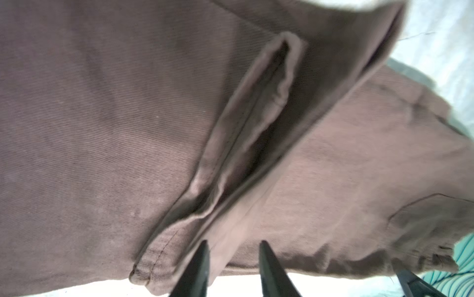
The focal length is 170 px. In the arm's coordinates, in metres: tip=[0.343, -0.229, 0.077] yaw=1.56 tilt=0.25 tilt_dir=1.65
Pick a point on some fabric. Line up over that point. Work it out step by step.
Fabric: pixel (167, 103)
Going straight down, the gripper lands at: (215, 186)
Error right in the image ≈ -0.031 m
Error up in the image ≈ 0.065 m
Image right, in the arm's axes = (cos(yaw), sin(yaw)) = (cos(1.56), sin(1.56)) = (0.011, 1.000)
Image up, in the arm's axes = (-sin(yaw), cos(yaw)) = (-1.000, 0.011)
Move = error right × image right + error up × image up = -0.031 × (0.011, 1.000) + 0.065 × (-1.000, 0.011) = (-0.065, -0.030) m
Goal = tip + move = (0.343, -0.229) + (-0.065, -0.030) = (0.278, -0.259) m
Length of the move = √((-0.065)² + (-0.030)²) = 0.072 m
Lined up before the move (within 0.02 m)? 0.072 ≥ 0.02, so no
